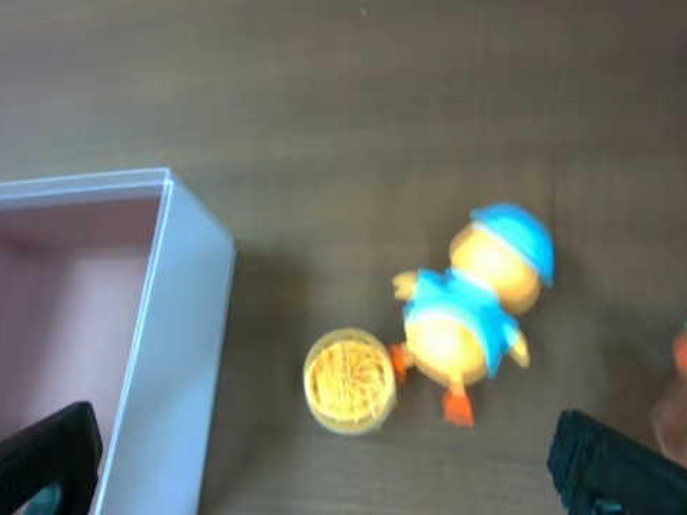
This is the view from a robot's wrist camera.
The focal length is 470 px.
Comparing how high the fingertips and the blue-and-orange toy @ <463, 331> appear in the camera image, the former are lower.
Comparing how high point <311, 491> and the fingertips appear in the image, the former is lower.
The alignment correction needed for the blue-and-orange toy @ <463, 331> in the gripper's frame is 2.5 in to the right and 2.3 in down.
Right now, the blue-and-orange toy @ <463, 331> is 5.9 in from the gripper tips.
